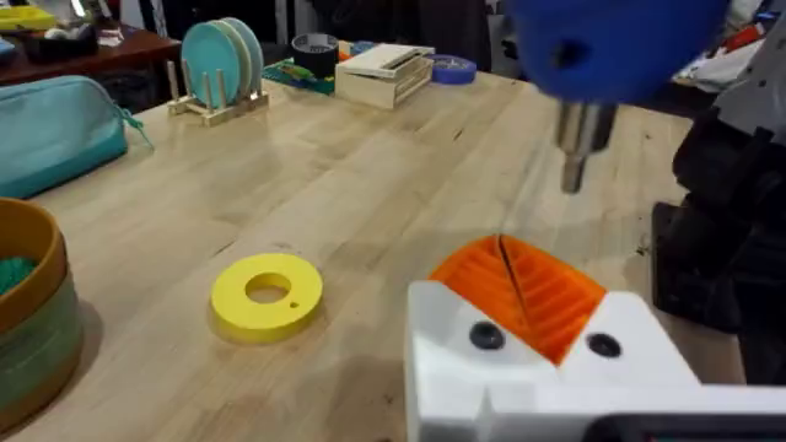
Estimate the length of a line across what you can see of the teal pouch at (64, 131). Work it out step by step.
Actual size ≈ 12.0 cm
Edge pixels: (64, 76), (64, 182)
Apparent size = 182 − 76 = 106 px
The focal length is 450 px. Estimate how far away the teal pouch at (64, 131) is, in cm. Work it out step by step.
Distance from the camera = focal length × actual size ÷ apparent size = 450 × 12.0 ÷ 106 = 50.9 cm
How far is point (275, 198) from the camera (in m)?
0.51
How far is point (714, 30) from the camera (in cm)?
7.2
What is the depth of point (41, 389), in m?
0.28
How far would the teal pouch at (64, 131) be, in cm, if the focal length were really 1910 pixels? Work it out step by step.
Distance from the camera = focal length × actual size ÷ apparent size = 1910 × 12.0 ÷ 106 = 216.2 cm
